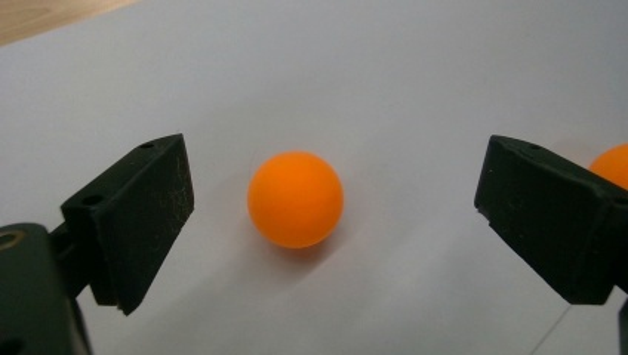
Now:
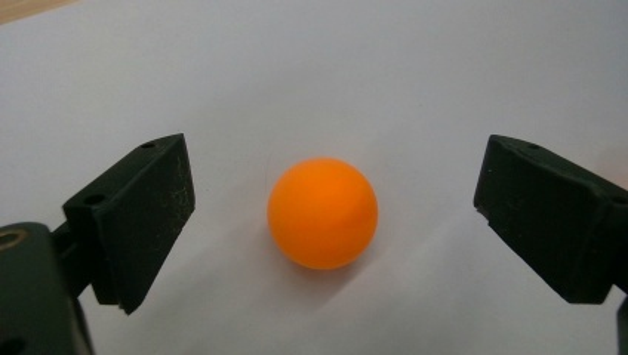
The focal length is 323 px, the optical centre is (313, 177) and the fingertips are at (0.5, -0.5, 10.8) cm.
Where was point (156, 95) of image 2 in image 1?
[152, 102]
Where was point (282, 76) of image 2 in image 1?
[269, 83]
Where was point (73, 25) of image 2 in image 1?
[76, 41]
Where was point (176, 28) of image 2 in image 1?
[171, 42]
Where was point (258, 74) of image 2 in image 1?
[247, 82]
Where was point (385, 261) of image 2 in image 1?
[357, 243]
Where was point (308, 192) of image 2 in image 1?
[282, 181]
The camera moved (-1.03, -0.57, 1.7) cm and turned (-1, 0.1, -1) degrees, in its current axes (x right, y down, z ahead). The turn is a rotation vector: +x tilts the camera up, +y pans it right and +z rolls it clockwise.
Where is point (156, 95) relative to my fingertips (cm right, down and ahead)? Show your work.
In image 1: (152, 102)
Lens distortion: small
Without the rotation = (152, 102) rotated by (1, -0.1, 1) degrees = (152, 93)
Parallax in x = 152 - 156 = -4 px, too small to triangulate
Depth ≈ 16.1 cm
Right of the camera = (x - centre x) · depth / focal length = (156 - 313) · 16.1 / 323 = -7.8 cm
Down from the camera = (y - centre y) · depth / focal length = (95 - 177) · 16.1 / 323 = -4.1 cm
Offset = (right, down, depth) - fingertips = (-7.8, -4.1, 16.1) - (0.5, -0.5, 10.8) = (-8.3, -3.6, 5.3) cm
Would the fingertips close on that exact spot? no
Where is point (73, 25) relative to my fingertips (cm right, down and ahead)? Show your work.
In image 1: (76, 41)
Lens distortion: small
Without the rotation = (76, 41) rotated by (1, -0.1, 1) degrees = (76, 30)
Parallax in y = 30 - 25 = 5 px, too small to triangulate
Depth ≈ 18.1 cm
Right of the camera ≈ -13.7 cm
Down from the camera ≈ -8.6 cm
Offset = (right, down, depth) - fingertips = (-13.7, -8.6, 18.1) - (0.5, -0.5, 10.8) = (-14.2, -8.1, 7.3) cm
Would the fingertips close on that exact spot? no
